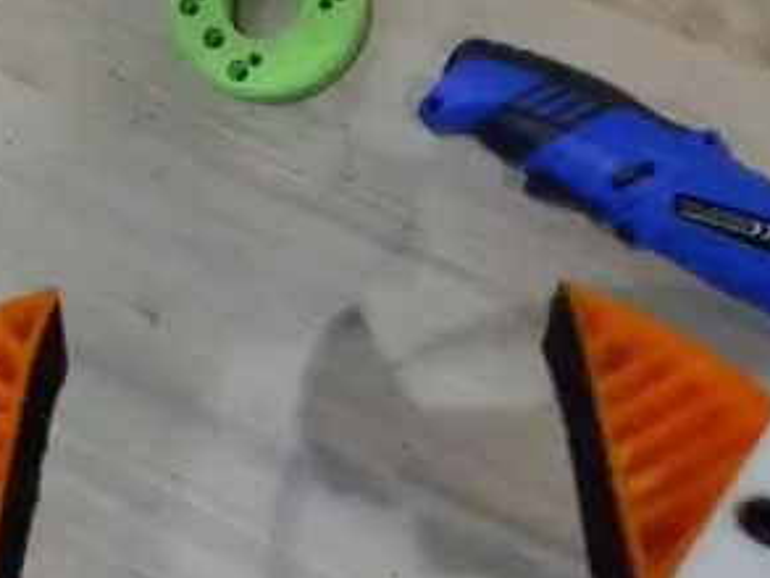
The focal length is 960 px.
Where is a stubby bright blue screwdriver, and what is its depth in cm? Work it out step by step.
Position in the image: (629, 166)
Endpoints: (671, 259), (725, 148)
Span in the image = √((725 - 671)² + (259 - 148)²) = 123 px
Actual span ≈ 4.9 cm
Distance from the camera = focal length · actual span / span in the image = 960 · 4.9 / 123 = 38.2 cm
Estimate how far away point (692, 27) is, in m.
0.414
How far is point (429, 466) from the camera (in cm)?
42.8
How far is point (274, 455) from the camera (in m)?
0.441
